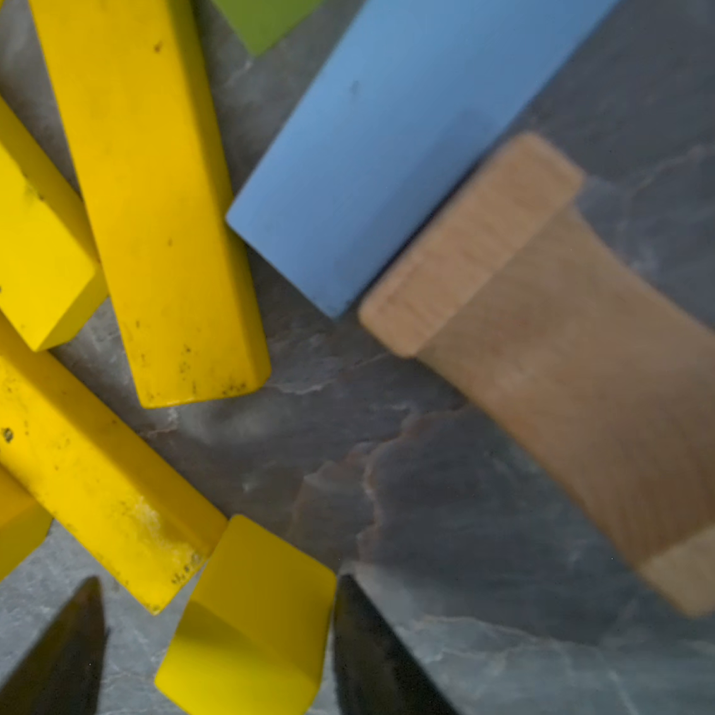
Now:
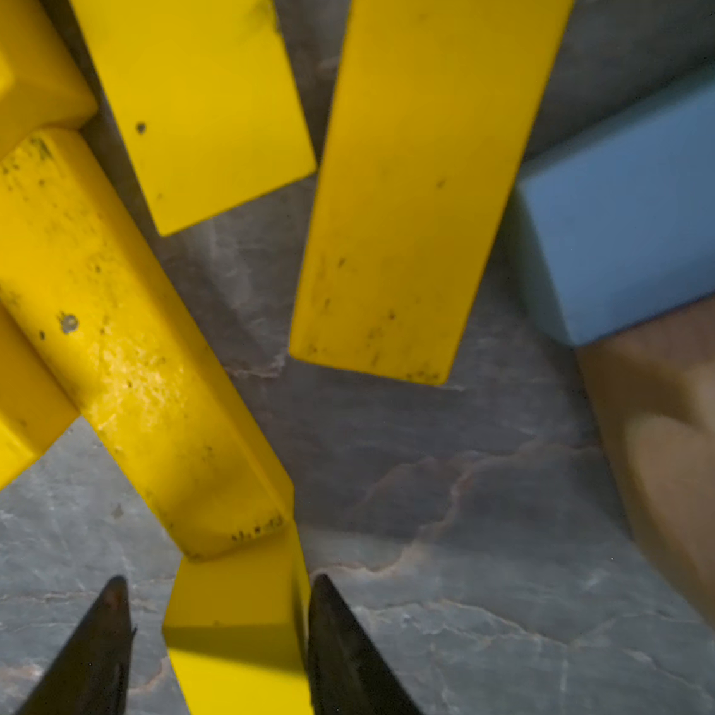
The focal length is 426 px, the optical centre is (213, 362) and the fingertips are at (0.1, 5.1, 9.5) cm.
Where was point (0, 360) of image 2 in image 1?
out of view
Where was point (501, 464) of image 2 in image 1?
[395, 448]
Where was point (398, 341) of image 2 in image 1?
[202, 367]
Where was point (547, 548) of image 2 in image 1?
[496, 528]
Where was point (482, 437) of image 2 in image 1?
[362, 427]
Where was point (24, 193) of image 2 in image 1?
out of view
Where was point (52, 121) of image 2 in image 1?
out of view
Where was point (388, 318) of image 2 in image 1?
[186, 352]
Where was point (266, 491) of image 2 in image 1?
[178, 530]
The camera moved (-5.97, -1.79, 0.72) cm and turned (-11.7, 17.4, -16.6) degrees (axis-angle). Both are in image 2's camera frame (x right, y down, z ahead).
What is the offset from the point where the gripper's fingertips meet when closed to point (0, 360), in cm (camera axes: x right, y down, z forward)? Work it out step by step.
In image 1: out of view, so can't triangulate
Depth by eye ≈ 8.5 cm
Right of the camera = (x - centre x) × depth / focal length = (0 - 213) × 8.5 / 426 = -4.2 cm
Down from the camera = (y - centre y) × depth / focal length = (360 - 362) × 8.5 / 426 = 0.0 cm
Offset = (right, down, depth) - fingertips = (-4.2, 0.0, 8.5) - (0.1, 5.1, 9.5) = (-4.3, -5.1, -1.0) cm
Between the fingers? no
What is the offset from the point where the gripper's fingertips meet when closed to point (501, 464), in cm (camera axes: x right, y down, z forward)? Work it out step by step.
In image 1: (395, 448)
Lens distortion: small
With the camera's turn undone = (395, 448) rotated by (11.7, -17.4, 16.6) degrees = (238, 384)
Shift in x = 238 - 501 = -263 px
Pixels from centre = 238 - 213 = 25 px
Depth = (focal length × move right - pixels from centre × move ahead) / shift = (426 × (-5.97) - 25 × 0.72) / (-263) = (-2543.22 - 18) / (-263) = -2561.22 / (-263) = 9.7 cm
Right of the camera = (x - centre x) × depth / focal length = (501 - 213) × 9.7 / 426 = 6.6 cm
Down from the camera = (y - centre y) × depth / focal length = (464 - 362) × 9.7 / 426 = 2.3 cm
Offset = (right, down, depth) - fingertips = (6.6, 2.3, 9.7) - (0.1, 5.1, 9.5) = (6.5, -2.8, 0.2) cm
Between the fingers? no
